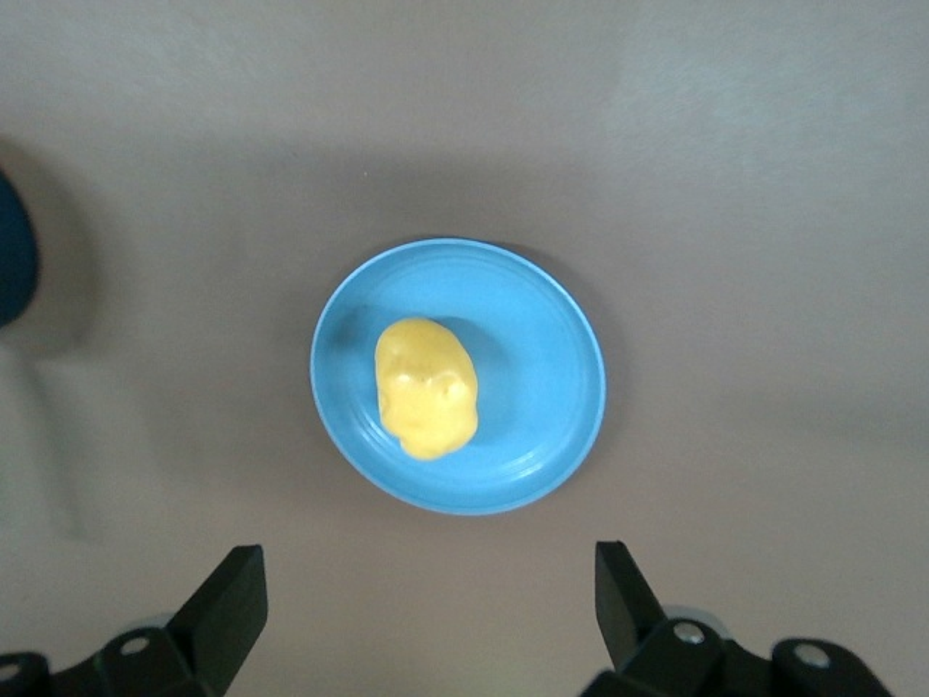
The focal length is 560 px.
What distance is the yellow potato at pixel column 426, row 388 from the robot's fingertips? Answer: Around 7.0 in to the yellow potato at pixel column 426, row 388.
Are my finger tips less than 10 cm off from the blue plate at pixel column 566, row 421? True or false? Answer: False.
